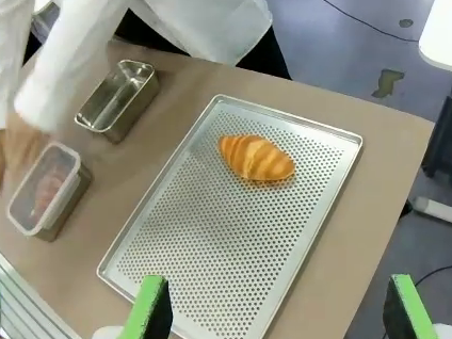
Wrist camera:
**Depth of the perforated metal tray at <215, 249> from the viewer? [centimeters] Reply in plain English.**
Looking through the camera, the perforated metal tray at <215, 249> is about 58.5 centimeters away.

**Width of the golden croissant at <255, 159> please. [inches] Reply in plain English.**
To fit around the golden croissant at <255, 159>, the fingers should spread 3.0 inches.

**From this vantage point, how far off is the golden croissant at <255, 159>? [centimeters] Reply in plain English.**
The estimated depth of the golden croissant at <255, 159> from the camera is 60.2 centimeters.

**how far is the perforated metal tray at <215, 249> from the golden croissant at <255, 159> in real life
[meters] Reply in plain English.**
The straight-line distance between the golden croissant at <255, 159> and the perforated metal tray at <215, 249> is 0.154 meters.

